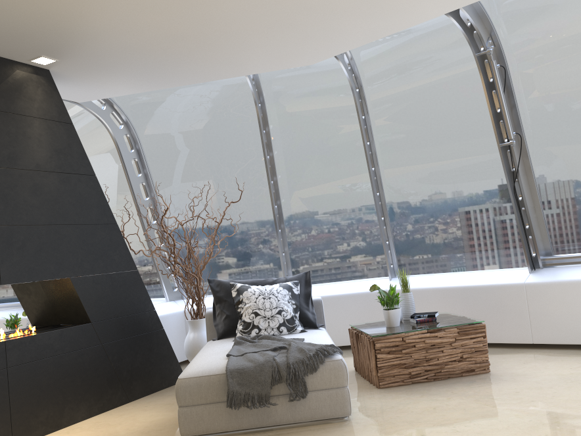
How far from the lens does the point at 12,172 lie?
14.7 ft

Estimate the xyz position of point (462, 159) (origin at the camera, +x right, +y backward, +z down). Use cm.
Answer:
(180, -607, -61)

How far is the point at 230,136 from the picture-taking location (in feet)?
22.5

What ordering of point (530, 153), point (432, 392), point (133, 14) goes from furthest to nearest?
point (530, 153)
point (432, 392)
point (133, 14)

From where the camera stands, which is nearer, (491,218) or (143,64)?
(143,64)

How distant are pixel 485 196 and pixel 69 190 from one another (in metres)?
4.04

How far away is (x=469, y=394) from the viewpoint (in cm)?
421

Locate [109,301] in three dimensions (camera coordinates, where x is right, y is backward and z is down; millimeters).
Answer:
(-1590, -5152, 733)

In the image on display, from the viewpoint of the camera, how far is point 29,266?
14.7ft

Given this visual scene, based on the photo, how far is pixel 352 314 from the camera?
21.6 ft

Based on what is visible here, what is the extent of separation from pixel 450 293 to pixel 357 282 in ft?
4.01

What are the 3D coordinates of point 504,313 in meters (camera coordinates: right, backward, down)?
(2.08, -5.65, 0.93)

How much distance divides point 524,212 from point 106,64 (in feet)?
13.6

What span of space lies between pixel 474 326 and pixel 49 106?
3945 mm

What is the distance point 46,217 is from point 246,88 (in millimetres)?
2776

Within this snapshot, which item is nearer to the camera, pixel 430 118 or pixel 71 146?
pixel 71 146

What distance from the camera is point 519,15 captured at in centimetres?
517

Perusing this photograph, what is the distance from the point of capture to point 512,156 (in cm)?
567

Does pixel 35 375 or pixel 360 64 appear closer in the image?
pixel 35 375

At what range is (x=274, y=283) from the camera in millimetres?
5537

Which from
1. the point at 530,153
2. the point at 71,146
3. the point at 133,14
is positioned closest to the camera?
the point at 133,14

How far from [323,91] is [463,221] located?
2106 mm

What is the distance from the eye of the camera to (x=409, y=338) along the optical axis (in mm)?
4698
